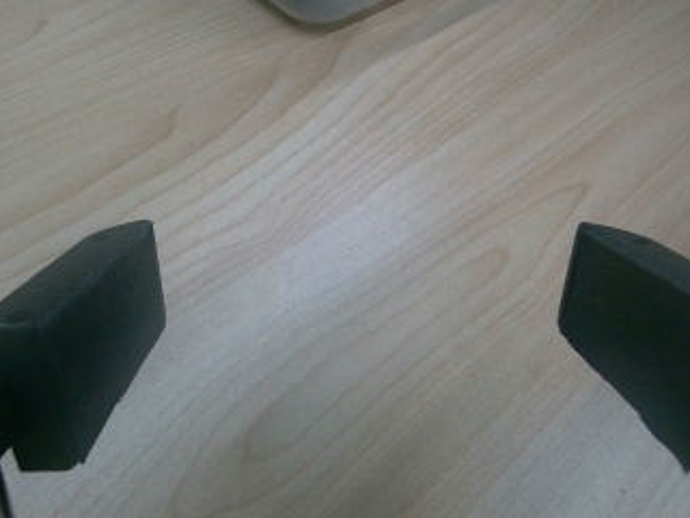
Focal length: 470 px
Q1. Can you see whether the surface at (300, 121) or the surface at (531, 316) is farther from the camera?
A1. The surface at (300, 121).

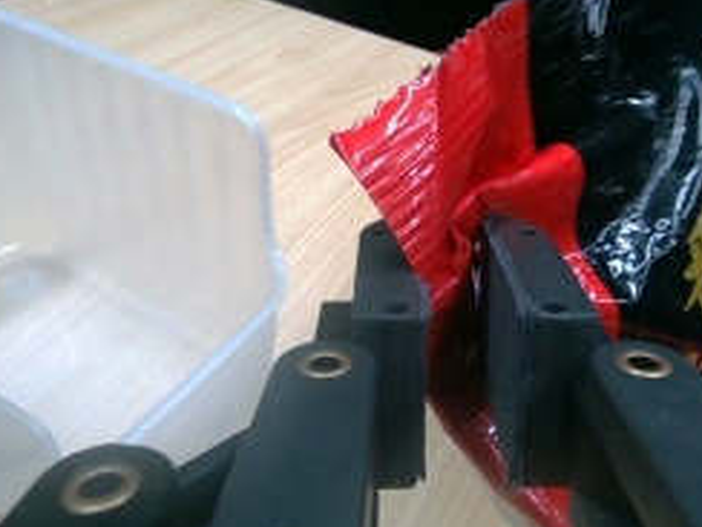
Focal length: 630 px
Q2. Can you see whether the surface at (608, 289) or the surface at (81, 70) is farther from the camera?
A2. The surface at (81, 70).

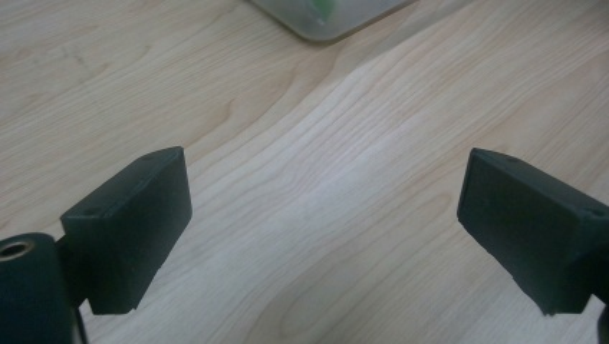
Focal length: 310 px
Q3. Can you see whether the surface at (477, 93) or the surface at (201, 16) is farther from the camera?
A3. The surface at (201, 16).

